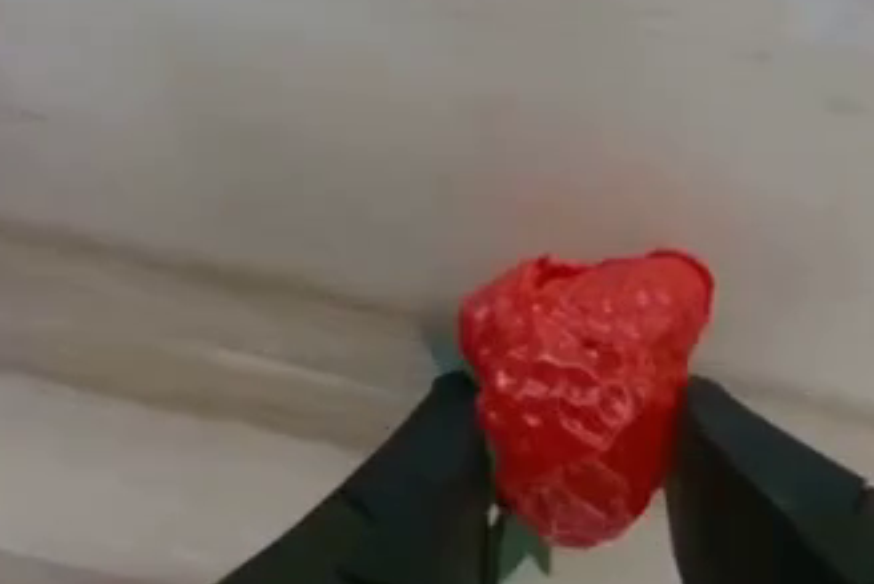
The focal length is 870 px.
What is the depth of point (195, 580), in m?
0.133
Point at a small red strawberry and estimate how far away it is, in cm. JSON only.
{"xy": [582, 377], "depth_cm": 9.9}
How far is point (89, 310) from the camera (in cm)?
11.6
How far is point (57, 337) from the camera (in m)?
0.118
